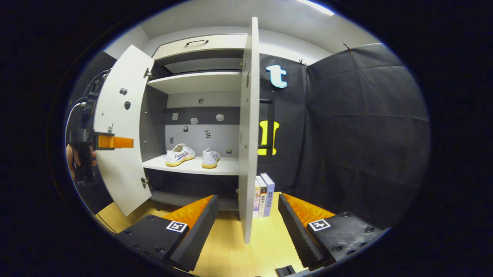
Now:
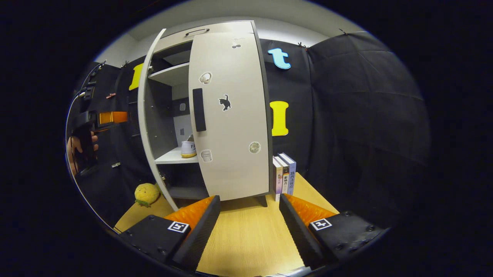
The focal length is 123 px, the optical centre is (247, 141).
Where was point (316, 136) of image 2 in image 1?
[304, 158]
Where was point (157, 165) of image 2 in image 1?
[144, 168]
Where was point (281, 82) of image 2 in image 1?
[275, 101]
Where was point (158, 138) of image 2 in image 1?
[147, 143]
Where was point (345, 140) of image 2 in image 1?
[332, 163]
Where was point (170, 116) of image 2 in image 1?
[162, 124]
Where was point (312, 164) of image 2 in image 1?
[297, 185]
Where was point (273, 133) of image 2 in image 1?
[260, 152]
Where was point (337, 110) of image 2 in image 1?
[327, 133]
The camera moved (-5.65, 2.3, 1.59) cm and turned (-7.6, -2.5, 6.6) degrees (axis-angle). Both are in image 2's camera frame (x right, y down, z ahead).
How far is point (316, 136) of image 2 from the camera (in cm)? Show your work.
In image 1: (304, 158)
Lens distortion: too large to triangulate
Depth by eye ≈ 95.9 cm
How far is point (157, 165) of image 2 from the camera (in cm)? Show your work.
In image 1: (144, 168)
Lens distortion: too large to triangulate
Depth by eye ≈ 42.9 cm
